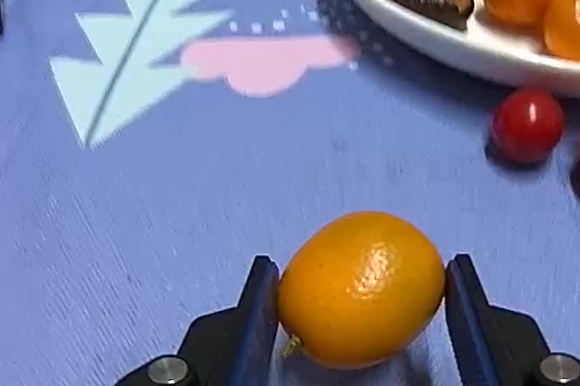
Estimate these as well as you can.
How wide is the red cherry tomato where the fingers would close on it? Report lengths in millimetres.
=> Roughly 26 millimeters.
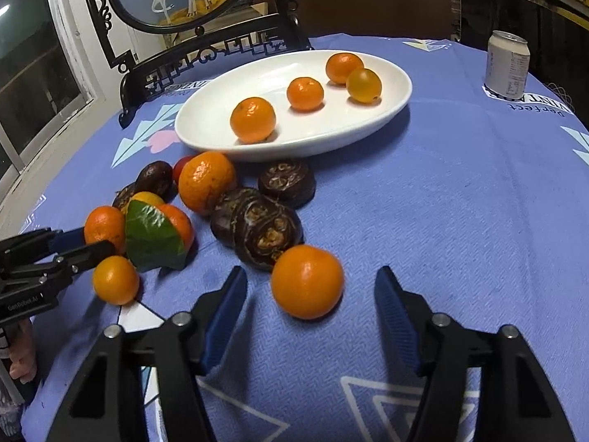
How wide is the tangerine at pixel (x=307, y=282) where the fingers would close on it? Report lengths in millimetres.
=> Roughly 35 millimeters.
